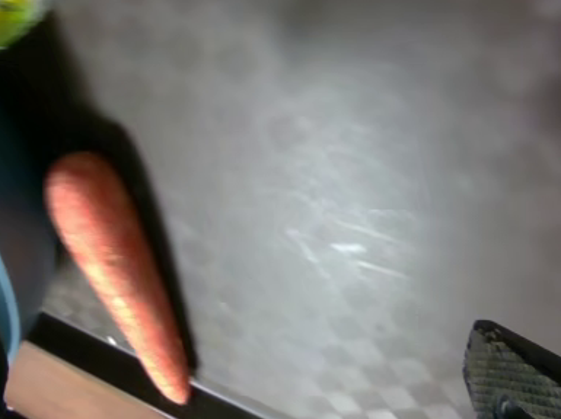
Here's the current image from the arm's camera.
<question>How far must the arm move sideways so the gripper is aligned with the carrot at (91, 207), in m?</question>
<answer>0.047 to the left</answer>
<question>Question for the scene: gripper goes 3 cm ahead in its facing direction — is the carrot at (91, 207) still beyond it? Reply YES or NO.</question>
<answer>YES</answer>
